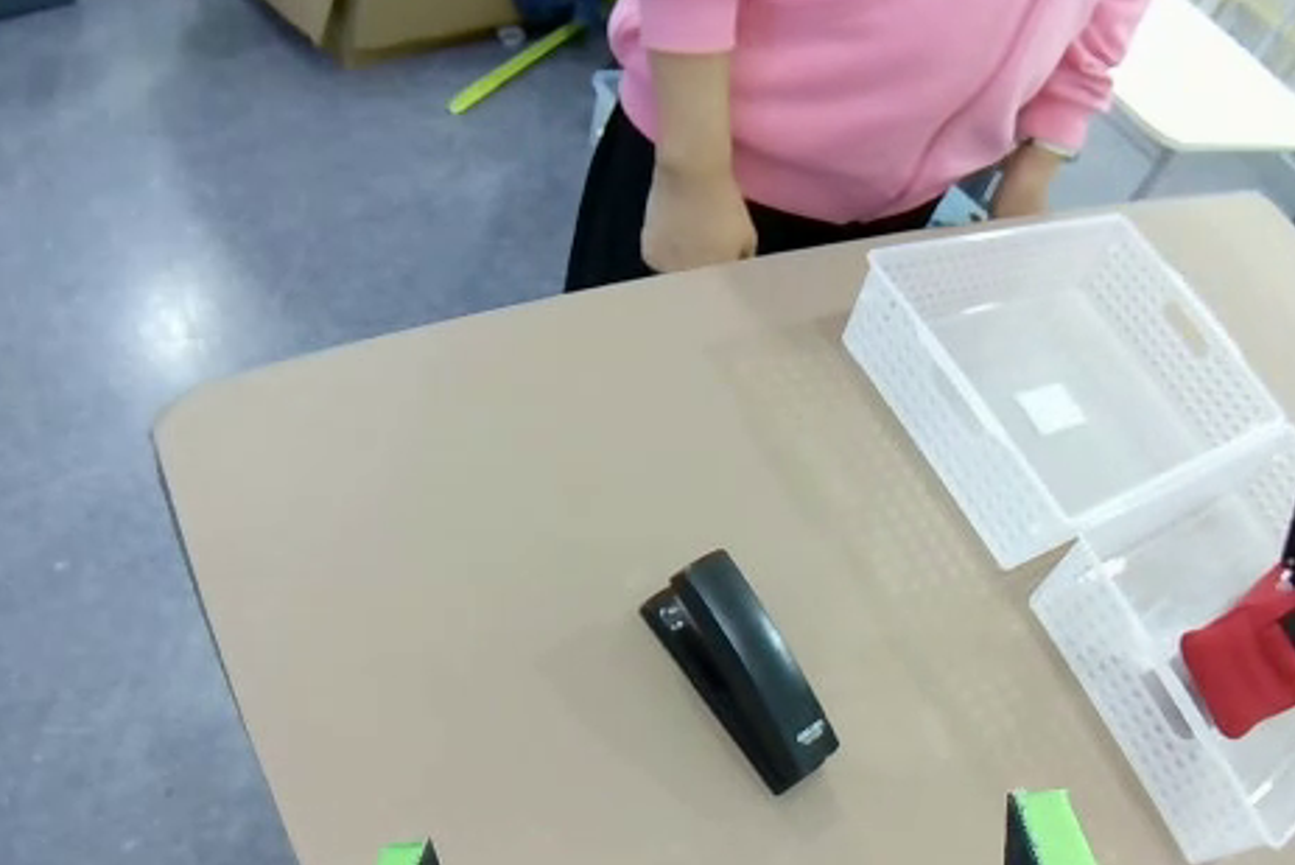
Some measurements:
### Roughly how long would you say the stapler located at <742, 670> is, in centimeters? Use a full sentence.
Judging from the image, the stapler located at <742, 670> is about 11.2cm long.

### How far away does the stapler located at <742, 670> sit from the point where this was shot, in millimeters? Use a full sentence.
From where the picture was taken, the stapler located at <742, 670> is about 465mm away.

